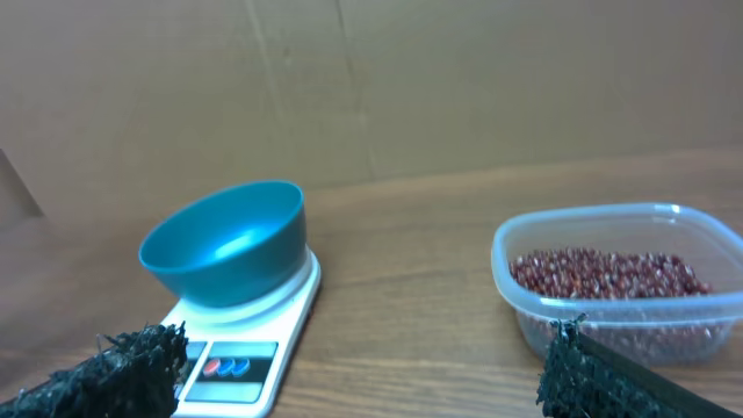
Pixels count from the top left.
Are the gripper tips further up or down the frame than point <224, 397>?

Up

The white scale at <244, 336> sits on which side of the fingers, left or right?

Left

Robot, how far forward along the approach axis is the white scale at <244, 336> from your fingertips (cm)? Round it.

19 centimeters

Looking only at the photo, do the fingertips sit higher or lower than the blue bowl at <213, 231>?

Lower

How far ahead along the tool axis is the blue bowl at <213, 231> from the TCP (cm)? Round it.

32 centimeters

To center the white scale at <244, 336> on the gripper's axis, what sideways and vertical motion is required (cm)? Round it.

Left: 11 centimeters and down: 18 centimeters

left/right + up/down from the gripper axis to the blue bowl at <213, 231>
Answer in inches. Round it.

Left: 7 inches and down: 5 inches

